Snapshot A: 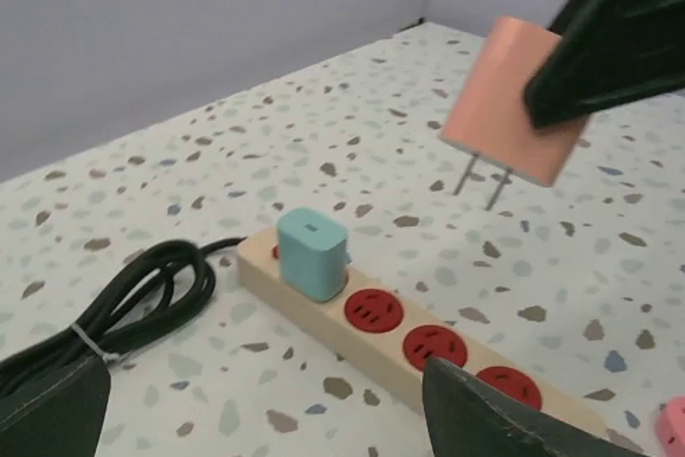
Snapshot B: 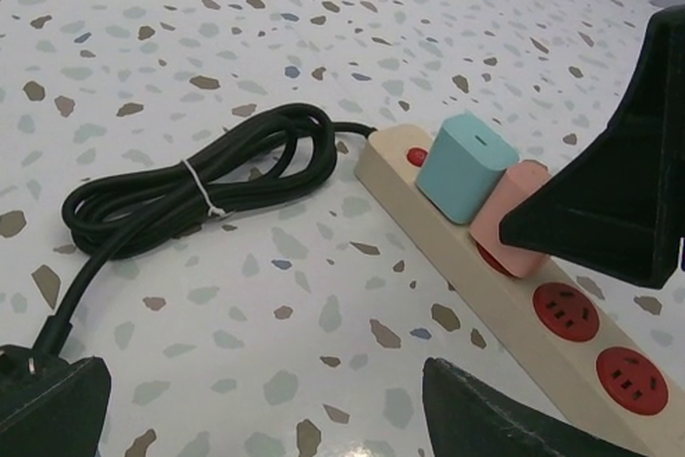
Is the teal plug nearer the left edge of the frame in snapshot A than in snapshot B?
yes

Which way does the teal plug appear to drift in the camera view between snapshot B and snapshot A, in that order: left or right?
left

